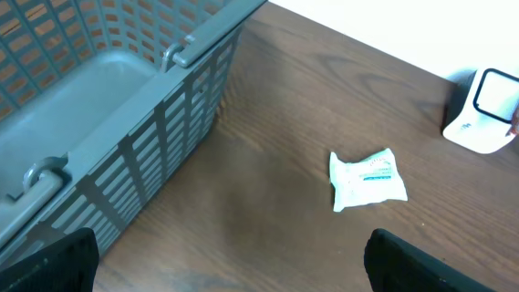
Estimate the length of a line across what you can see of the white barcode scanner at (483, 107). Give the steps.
Physical size: about 14.0 cm
Endpoints: (474, 151), (492, 68)
Size in the image = sqrt((492 - 474)^2 + (151 - 68)^2) = 85 px
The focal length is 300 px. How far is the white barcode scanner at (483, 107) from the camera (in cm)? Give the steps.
Distance from the camera = focal length * physical size / size in the image = 300 * 14.0 / 85 = 49.4 cm
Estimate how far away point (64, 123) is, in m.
0.436
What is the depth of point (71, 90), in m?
0.463
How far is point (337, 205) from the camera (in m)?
0.430
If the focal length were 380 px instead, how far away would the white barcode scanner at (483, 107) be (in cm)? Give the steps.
Distance from the camera = focal length * physical size / size in the image = 380 * 14.0 / 85 = 62.6 cm
